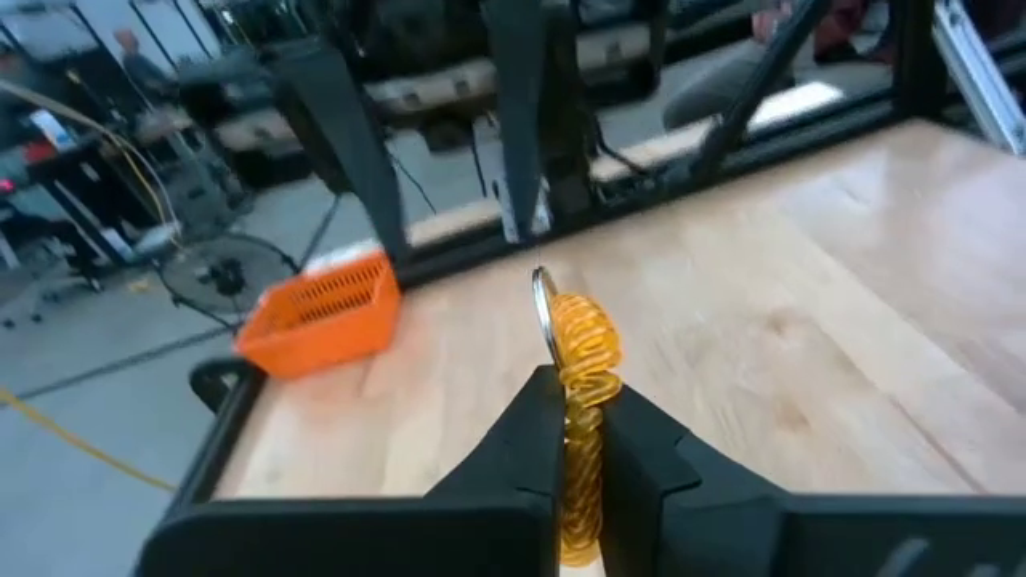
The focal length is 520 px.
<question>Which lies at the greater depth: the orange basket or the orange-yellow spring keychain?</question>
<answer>orange basket</answer>
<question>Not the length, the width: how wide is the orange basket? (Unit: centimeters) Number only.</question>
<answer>16.2</answer>
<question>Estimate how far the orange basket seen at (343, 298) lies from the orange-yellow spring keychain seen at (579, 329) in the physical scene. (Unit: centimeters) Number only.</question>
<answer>52.8</answer>
